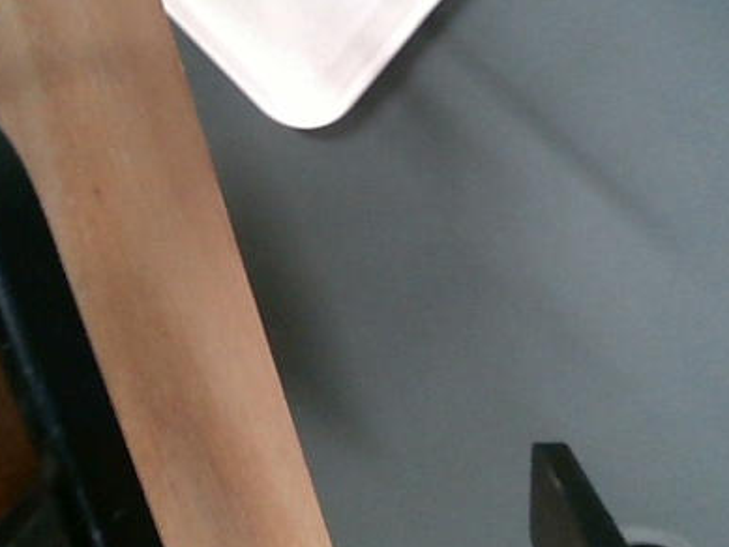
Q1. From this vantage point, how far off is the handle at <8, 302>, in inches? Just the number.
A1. 4.1

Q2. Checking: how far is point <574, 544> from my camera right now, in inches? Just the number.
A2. 4.4

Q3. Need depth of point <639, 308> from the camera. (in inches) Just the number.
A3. 13.4

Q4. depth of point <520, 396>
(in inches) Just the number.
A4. 15.0

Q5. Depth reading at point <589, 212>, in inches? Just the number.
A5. 13.1

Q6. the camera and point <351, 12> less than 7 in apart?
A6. no

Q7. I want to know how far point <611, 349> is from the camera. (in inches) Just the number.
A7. 13.9

